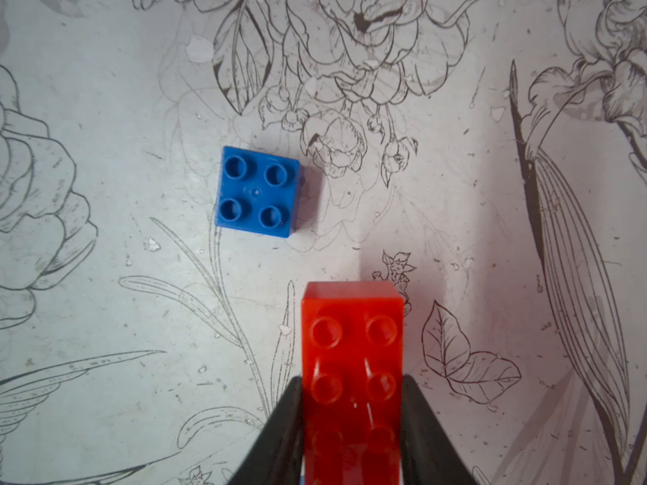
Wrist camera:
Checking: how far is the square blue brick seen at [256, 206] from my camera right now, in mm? roughly 114 mm
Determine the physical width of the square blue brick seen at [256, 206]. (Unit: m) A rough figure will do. roughly 0.03 m
